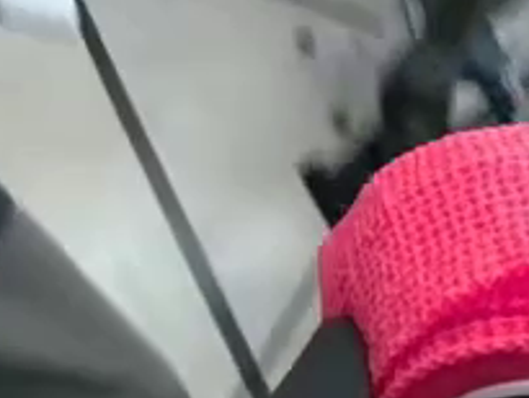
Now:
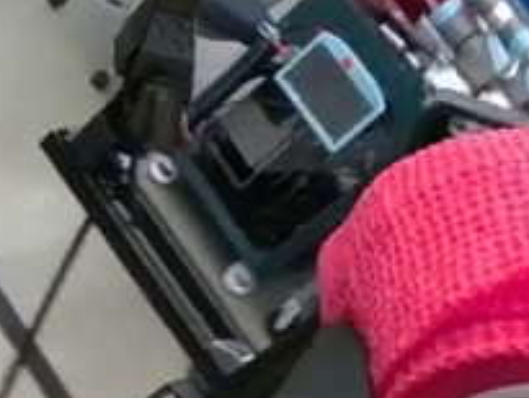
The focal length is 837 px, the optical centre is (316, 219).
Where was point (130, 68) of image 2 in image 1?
[392, 104]
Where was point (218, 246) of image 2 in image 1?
hidden
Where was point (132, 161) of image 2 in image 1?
hidden
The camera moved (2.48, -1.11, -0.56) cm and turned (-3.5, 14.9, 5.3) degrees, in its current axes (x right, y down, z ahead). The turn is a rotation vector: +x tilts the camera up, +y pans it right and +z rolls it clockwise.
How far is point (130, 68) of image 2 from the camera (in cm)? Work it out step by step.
In image 1: (392, 104)
Lens distortion: small
With the camera's turn undone = (392, 104) rotated by (3.5, -14.9, -5.3) degrees = (159, 53)
Disparity in x = 159 - 130 = 29 px
Pixels from centre = 159 - 316 = -157 px
Depth = (focal length · move right - pixels from centre · move ahead) / disparity = (837 · 2.48 - (-157) · (-0.56)) / 29 = (2075.76 - 87.92) / 29 = 1987.84 / 29 = 68.5 cm
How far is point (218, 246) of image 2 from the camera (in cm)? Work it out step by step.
In image 1: hidden, so can't triangulate
Depth ≈ 270.0 cm
